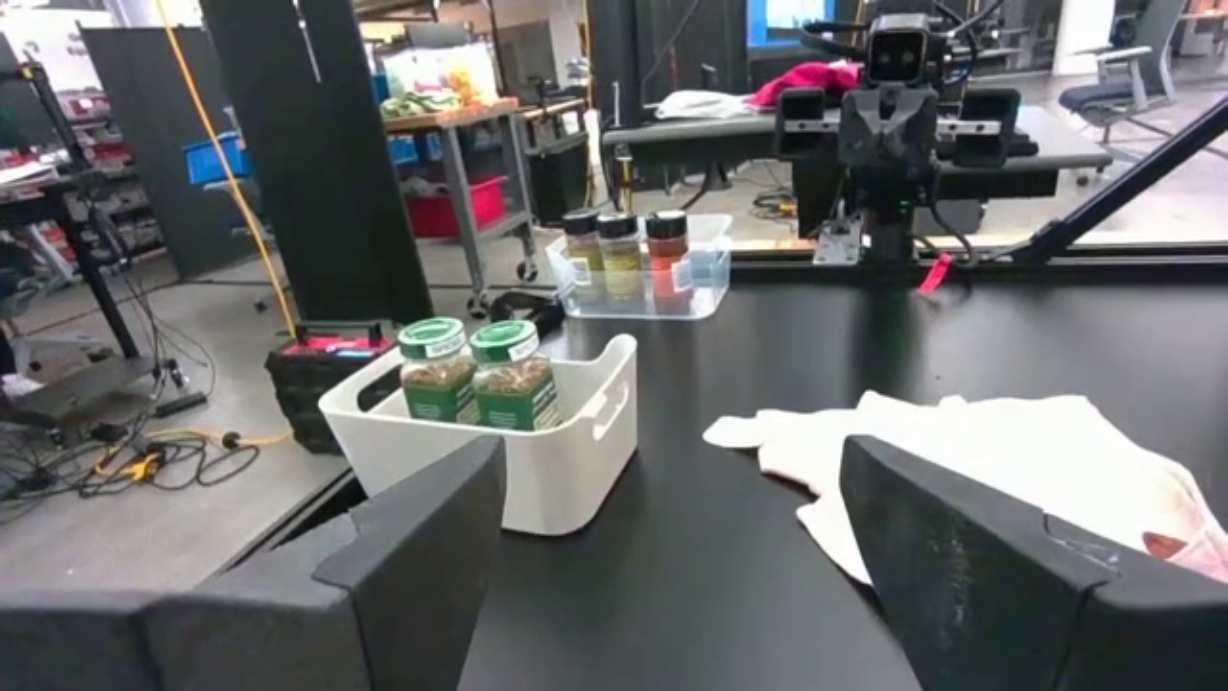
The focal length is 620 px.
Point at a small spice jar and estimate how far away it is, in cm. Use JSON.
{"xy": [616, 223], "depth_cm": 67.6}
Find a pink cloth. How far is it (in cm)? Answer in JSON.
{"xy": [816, 73], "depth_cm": 99.0}
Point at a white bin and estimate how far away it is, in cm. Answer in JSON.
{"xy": [568, 459], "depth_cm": 36.1}
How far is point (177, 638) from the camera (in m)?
0.039
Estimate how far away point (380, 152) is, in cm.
261.5
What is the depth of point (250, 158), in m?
3.010
